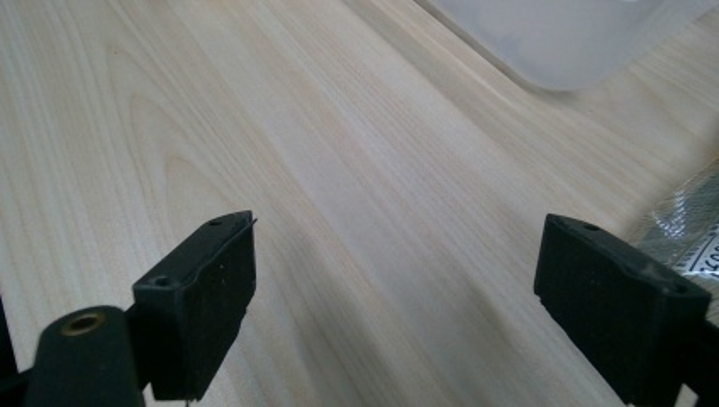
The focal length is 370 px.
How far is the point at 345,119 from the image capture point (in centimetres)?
15.8

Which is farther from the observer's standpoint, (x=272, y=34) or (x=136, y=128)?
(x=272, y=34)

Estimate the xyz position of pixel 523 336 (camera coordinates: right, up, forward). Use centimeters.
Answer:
(5.2, -4.2, 11.6)

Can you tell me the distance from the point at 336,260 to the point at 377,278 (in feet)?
0.05

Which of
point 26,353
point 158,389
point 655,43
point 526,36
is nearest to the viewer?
point 158,389

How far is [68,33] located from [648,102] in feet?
0.93

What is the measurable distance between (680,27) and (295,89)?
0.618ft

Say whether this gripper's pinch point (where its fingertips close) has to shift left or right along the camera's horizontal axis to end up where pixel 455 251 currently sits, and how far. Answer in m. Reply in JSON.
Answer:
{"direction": "right", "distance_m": 0.025}

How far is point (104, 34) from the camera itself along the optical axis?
0.619 ft

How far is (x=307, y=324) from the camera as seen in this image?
119 mm

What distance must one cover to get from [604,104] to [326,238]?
13.3cm

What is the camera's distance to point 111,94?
169 mm

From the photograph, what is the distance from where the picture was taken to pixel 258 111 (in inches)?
6.34

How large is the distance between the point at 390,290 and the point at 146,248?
89mm

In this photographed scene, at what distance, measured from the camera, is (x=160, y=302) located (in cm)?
6.1

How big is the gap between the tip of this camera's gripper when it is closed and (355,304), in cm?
3.0

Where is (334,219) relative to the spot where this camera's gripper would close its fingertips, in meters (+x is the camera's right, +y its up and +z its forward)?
(-0.018, 0.001, 0.024)

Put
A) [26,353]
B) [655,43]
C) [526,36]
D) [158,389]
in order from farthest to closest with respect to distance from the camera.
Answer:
[655,43] → [526,36] → [26,353] → [158,389]

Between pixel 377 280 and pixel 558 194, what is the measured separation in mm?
77

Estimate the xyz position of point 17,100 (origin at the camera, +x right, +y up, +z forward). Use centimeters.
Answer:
(-15.7, 4.7, 16.8)

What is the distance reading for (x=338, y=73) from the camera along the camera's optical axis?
0.17m

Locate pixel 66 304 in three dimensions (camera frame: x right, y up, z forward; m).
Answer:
(-0.099, -0.034, 0.124)

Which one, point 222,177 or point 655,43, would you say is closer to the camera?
point 222,177

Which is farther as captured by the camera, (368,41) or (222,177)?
(368,41)

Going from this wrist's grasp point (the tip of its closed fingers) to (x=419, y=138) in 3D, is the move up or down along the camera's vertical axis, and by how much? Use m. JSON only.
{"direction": "up", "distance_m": 0.033}

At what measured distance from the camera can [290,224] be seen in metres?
0.14

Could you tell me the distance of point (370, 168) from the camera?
0.478ft
